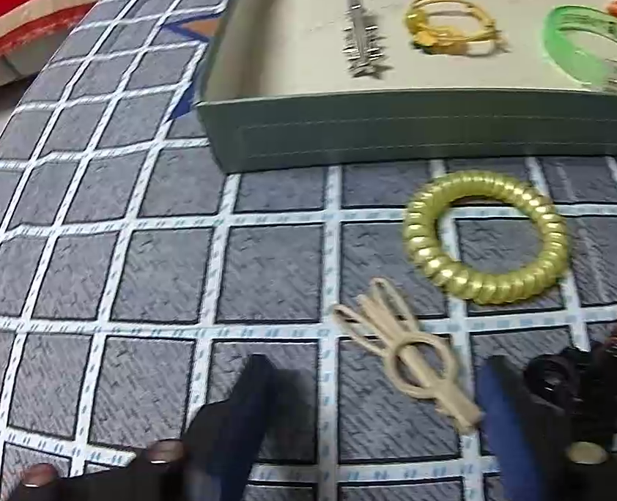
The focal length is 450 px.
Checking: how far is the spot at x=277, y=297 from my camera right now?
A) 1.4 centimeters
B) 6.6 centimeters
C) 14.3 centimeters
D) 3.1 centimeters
C)
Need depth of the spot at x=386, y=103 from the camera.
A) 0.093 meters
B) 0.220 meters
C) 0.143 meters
C)
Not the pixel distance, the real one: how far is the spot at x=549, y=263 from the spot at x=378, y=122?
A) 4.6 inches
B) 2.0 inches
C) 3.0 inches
C)
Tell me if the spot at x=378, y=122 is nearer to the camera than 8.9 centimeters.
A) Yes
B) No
B)
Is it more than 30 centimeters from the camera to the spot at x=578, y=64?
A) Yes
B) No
B)
